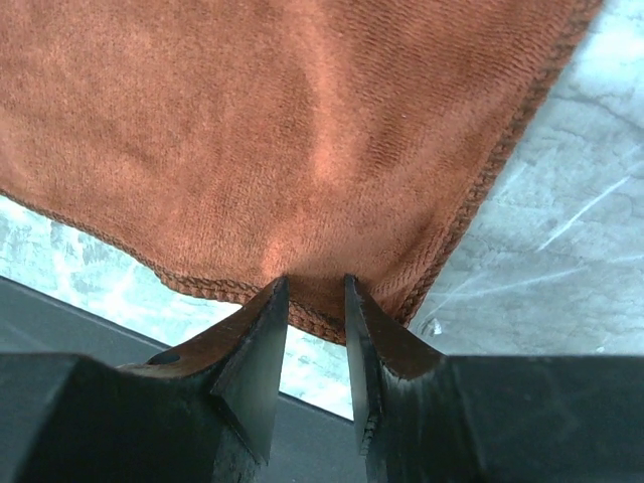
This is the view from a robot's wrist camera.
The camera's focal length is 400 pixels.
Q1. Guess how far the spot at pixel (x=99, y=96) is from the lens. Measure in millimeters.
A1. 131 millimeters

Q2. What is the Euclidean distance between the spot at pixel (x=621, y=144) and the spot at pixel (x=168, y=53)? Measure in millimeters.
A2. 131 millimeters

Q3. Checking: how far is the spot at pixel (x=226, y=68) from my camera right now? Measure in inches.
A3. 5 inches

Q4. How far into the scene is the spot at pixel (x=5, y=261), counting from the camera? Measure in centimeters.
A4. 20 centimeters

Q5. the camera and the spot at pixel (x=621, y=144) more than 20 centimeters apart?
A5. no

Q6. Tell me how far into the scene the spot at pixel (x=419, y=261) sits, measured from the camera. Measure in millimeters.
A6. 132 millimeters

